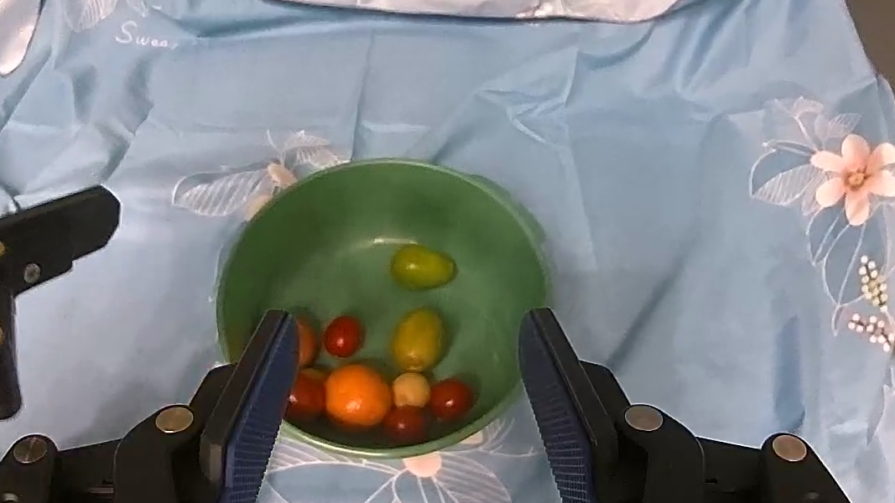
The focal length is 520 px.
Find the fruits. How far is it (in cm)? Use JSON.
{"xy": [360, 395], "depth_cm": 29.9}
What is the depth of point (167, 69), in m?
0.572
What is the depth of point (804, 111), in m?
0.468
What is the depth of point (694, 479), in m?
0.058
